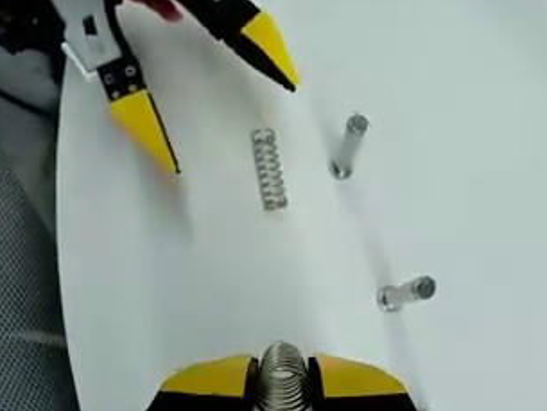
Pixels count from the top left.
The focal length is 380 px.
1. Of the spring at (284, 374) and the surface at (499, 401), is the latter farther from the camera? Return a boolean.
True
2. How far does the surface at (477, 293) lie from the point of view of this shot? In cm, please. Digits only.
22.1
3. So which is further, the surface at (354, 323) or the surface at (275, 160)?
surface at (275, 160)
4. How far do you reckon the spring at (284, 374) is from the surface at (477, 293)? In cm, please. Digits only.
16.9
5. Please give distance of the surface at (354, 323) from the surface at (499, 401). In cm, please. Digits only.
11.9
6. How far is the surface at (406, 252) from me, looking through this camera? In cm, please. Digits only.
23.2
